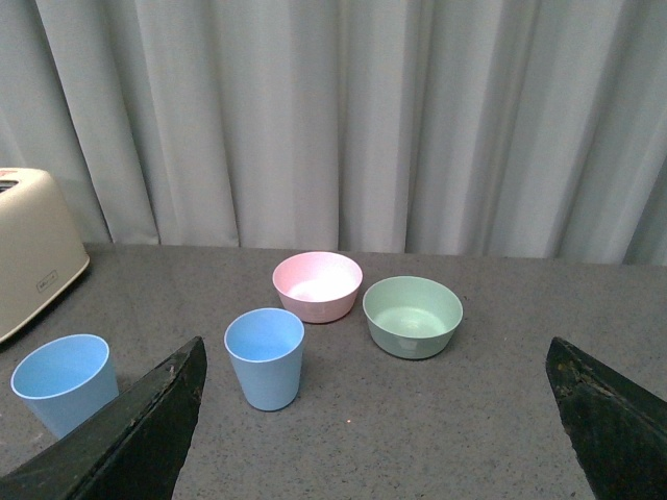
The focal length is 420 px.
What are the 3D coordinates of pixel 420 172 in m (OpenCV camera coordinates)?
(0.139, -0.133, 0.666)

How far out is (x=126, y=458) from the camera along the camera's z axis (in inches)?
2.68

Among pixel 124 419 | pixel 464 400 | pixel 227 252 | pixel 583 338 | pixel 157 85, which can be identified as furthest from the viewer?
pixel 227 252

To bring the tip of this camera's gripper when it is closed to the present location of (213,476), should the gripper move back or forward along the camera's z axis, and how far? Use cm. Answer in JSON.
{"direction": "forward", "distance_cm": 26.6}

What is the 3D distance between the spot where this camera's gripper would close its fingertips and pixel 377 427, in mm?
343

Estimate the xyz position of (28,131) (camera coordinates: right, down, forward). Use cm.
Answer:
(-45.8, -18.5, 61.6)

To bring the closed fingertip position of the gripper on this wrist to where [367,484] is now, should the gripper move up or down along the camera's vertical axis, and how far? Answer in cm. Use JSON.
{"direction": "down", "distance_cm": 17.7}

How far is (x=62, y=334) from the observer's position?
532 millimetres

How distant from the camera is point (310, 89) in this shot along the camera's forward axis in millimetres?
576

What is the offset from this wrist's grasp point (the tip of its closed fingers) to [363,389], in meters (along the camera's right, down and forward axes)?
(0.024, 0.123, 0.350)

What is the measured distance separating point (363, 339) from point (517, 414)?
189mm

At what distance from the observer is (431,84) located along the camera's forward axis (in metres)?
0.602

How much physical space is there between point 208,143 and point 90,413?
1.317 ft

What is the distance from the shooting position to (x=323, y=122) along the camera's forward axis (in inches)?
23.79

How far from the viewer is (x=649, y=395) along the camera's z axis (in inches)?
3.08

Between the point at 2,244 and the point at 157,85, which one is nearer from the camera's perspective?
the point at 2,244

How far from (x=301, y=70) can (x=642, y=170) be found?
1.674ft

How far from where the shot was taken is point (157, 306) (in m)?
0.578

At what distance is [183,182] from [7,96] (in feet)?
0.864

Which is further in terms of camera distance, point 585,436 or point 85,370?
point 85,370

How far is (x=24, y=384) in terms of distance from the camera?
1.158ft

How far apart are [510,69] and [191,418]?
641 mm

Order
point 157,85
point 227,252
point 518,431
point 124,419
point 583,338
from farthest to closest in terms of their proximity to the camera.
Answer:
point 227,252, point 157,85, point 583,338, point 518,431, point 124,419

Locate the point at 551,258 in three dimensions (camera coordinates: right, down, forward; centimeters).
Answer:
(36.2, 0.6, 68.7)

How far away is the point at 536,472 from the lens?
36.7 centimetres

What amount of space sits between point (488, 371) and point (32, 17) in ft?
2.427

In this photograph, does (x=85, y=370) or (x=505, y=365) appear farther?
(x=505, y=365)
